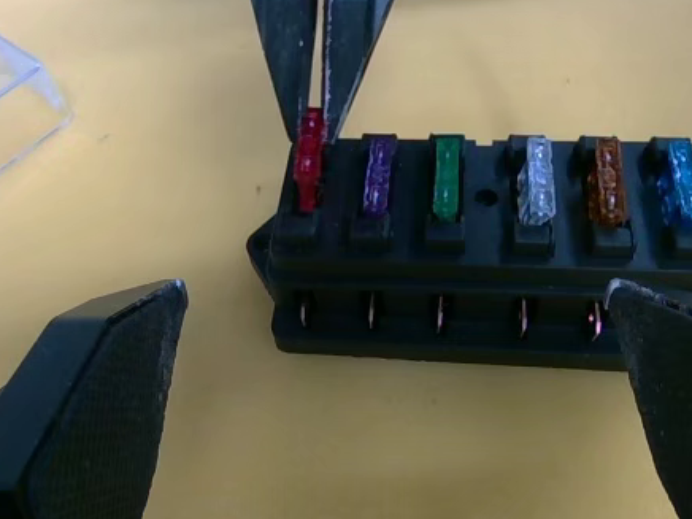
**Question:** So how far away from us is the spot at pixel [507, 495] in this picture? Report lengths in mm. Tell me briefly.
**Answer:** The depth of the spot at pixel [507, 495] is 121 millimetres.

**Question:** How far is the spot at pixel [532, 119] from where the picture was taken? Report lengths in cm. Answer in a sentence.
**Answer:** Measured from the camera, the spot at pixel [532, 119] is 17.8 centimetres away.

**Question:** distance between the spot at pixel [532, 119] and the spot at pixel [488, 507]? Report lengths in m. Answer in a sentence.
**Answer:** The estimated distance from the spot at pixel [488, 507] to the spot at pixel [532, 119] is 0.108 metres.

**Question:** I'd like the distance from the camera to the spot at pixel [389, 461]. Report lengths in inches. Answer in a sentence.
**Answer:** The spot at pixel [389, 461] has a depth from the camera of 5.1 inches.

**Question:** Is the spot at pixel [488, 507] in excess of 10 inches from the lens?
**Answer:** No.

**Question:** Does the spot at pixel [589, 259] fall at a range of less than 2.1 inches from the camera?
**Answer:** No.

